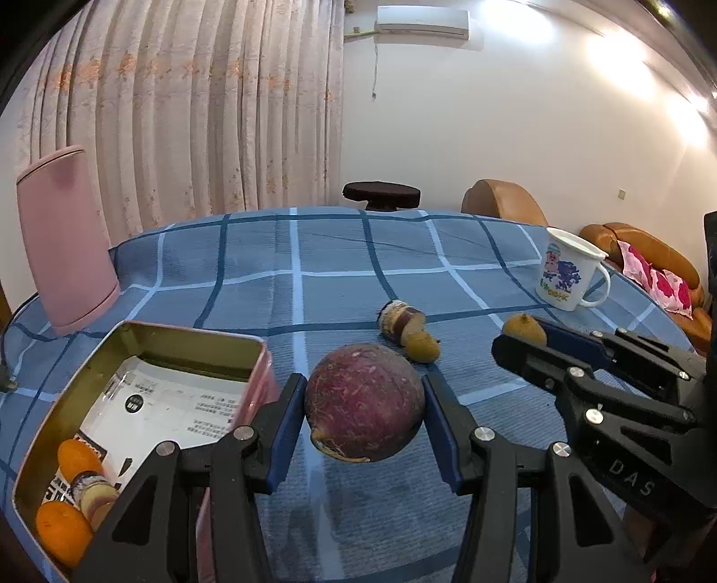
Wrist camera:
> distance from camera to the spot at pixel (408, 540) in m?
~0.106 m
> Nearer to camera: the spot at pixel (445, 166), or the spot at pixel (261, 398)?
The spot at pixel (261, 398)
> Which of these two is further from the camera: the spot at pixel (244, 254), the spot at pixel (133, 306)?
The spot at pixel (244, 254)
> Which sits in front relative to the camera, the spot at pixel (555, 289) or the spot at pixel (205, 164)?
The spot at pixel (555, 289)
